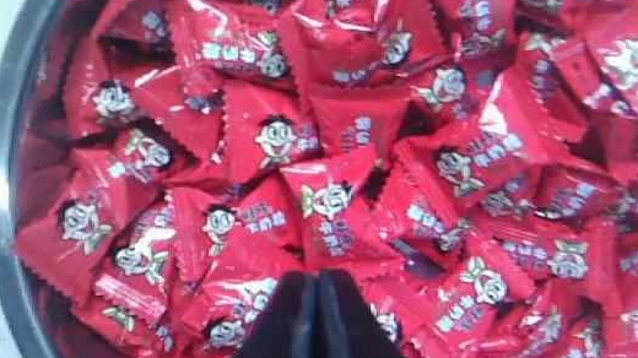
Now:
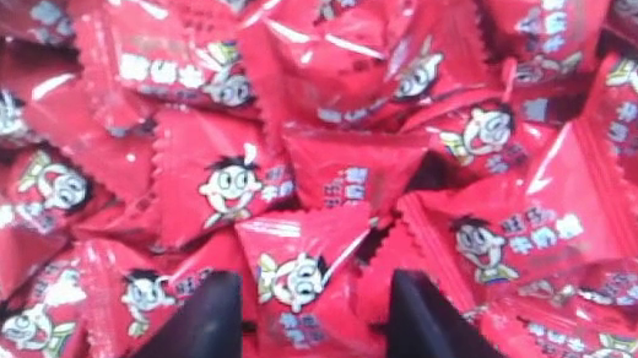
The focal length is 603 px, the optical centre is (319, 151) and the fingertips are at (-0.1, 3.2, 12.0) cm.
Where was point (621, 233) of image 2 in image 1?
[548, 144]
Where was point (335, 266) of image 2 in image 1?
[355, 187]
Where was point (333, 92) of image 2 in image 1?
[342, 58]
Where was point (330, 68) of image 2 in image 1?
[339, 40]
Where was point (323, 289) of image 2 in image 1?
[349, 204]
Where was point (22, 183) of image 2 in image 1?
[127, 149]
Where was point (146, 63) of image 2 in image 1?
[218, 47]
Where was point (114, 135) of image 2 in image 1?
[192, 107]
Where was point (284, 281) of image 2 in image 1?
[320, 200]
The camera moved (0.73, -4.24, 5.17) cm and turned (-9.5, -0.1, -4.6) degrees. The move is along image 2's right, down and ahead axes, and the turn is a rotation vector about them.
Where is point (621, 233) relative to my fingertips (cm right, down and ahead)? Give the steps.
Match in image 1: (548, 144)
Lens distortion: small
With the camera's turn undone = (548, 144) rotated by (9.5, 0.1, 4.6) degrees = (556, 62)
Disparity in y = 62 − 233 = -171 px
Pixels from centre = 62 − 151 = -89 px
Depth = (focal length × move down − pixels from centre × move ahead) ÷ disparity = (603 × (-4.24) − (-89) × 5.17) ÷ (-171) = (-2556.72 − (-460.13)) ÷ (-171) = -2096.59 ÷ (-171) = 12.3 cm
Right of the camera = (x − centre x) × depth ÷ focal length = (621 − 319) × 12.3 ÷ 603 = 6.2 cm
Down from the camera = (y − centre y) × depth ÷ focal length = (233 − 151) × 12.3 ÷ 603 = 1.7 cm
From the fingertips = (right, down, depth) − fingertips = (6.2, 1.7, 12.3) − (-0.1, 3.2, 12.0) = (6.3, -1.5, 0.3) cm
Would closing now pinch that exact spot? no
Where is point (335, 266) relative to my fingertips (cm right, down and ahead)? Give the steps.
Match in image 1: (355, 187)
Lens distortion: small
With the camera's turn undone = (355, 187) rotated by (9.5, 0.1, 4.6) degrees = (357, 90)
Disparity in y = 90 − 266 = -176 px
Pixels from centre = 90 − 151 = -61 px
Depth = (focal length × move down − pixels from centre × move ahead) ÷ disparity = (603 × (-4.24) − (-61) × 5.17) ÷ (-176) = (-2556.72 − (-315.37)) ÷ (-176) = -2241.35 ÷ (-176) = 12.7 cm
Right of the camera = (x − centre x) × depth ÷ focal length = (335 − 319) × 12.7 ÷ 603 = 0.3 cm
Down from the camera = (y − centre y) × depth ÷ focal length = (266 − 151) × 12.7 ÷ 603 = 2.4 cm
From the fingertips = (right, down, depth) − fingertips = (0.3, 2.4, 12.7) − (-0.1, 3.2, 12.0) = (0.4, -0.8, 0.7) cm
Would closing now pinch that exact spot? maybe
